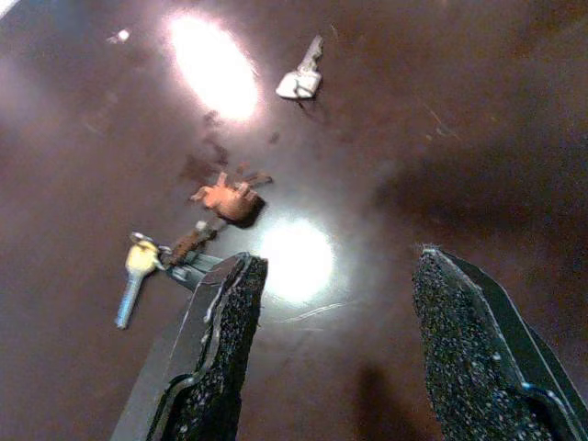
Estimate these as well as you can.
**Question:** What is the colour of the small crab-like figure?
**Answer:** Orange.

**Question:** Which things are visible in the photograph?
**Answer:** A silver key, a key with a yellow head, a crab-like figure and two dark gripper fingers are visible on or above a glossy surface.

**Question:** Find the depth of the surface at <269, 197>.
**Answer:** ~20.1 centimetres

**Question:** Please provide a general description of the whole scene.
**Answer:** Several small items rest on a dark, glossy surface that reflects bright overhead light. A small figure with leg-like projections lies near a key with a yellow head, while a silver key lies apart from them. Two dark gripper fingers with rough, speckled inner pads extend into view from the lower edge.

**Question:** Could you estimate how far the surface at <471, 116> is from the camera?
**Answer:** ~17.7 centimetres

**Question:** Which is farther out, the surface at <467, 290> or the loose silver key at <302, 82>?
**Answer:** The loose silver key at <302, 82>

